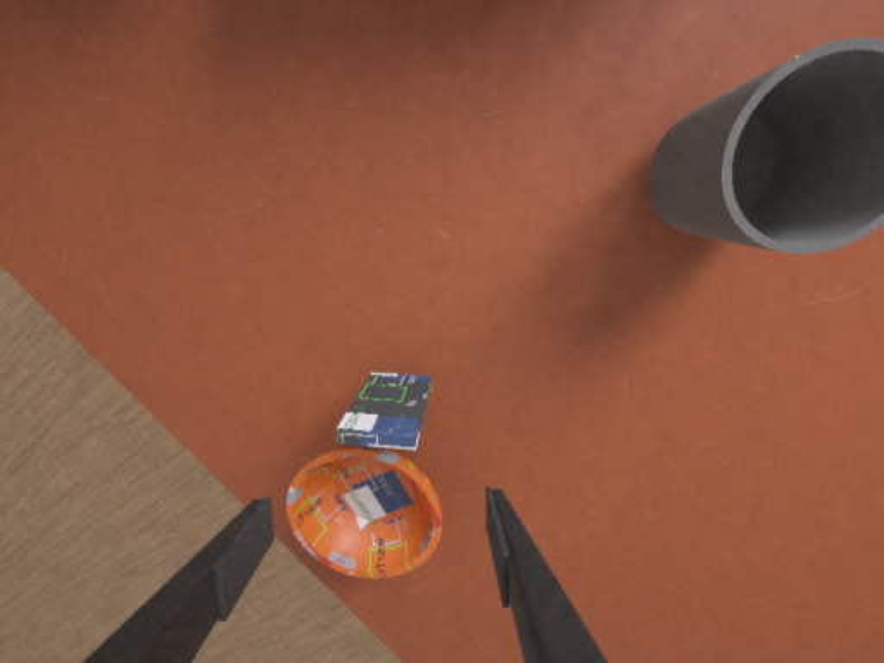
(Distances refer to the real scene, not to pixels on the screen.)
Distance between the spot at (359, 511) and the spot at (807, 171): 26.2 centimetres
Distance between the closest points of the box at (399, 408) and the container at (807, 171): 12.8 centimetres
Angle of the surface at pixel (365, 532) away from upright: 41°
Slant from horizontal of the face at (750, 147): 0°
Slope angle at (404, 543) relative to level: 57°
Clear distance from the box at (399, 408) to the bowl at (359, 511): 2.2 centimetres
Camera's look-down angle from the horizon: 72°
